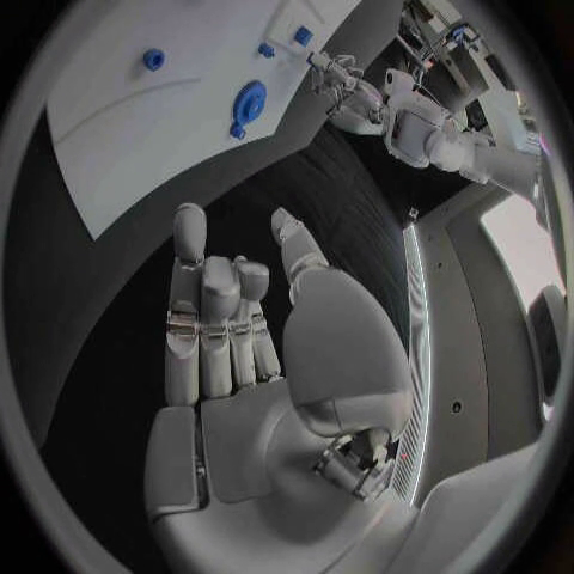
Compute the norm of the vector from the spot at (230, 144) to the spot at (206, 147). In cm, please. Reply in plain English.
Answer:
Close to 5.7 centimetres.
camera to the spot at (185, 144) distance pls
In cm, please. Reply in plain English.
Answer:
Estimated at 15.5 centimetres.
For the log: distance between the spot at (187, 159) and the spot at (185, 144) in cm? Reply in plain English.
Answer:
About 2.4 centimetres, straight-line.
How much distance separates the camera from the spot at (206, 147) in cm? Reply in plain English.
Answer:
Close to 19.2 centimetres.
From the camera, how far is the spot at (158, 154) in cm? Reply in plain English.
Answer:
12.9 centimetres.
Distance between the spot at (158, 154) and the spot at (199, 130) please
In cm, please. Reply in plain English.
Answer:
About 6.1 centimetres apart.
